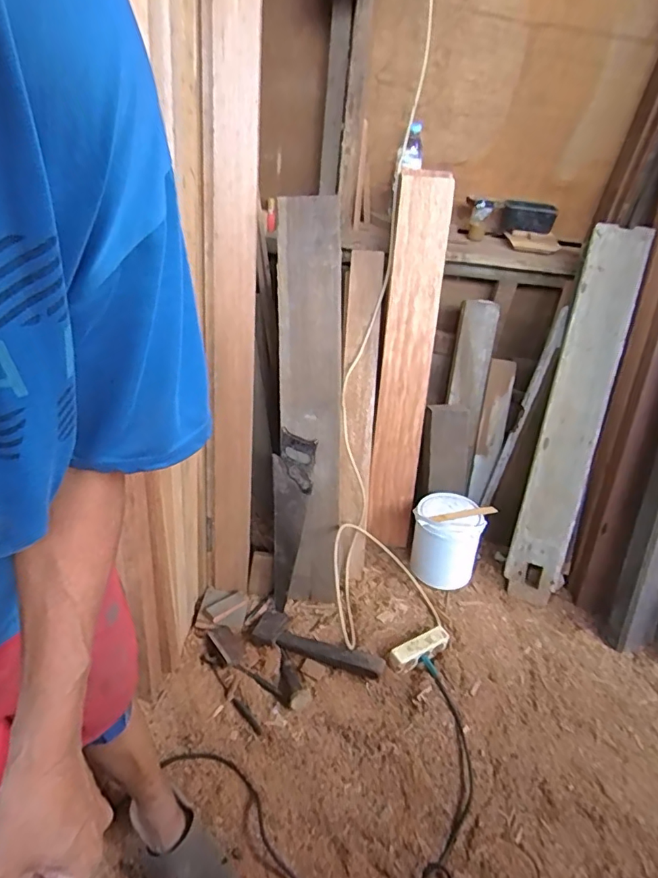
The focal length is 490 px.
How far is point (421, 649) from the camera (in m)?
1.150
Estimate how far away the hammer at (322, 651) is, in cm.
116.2
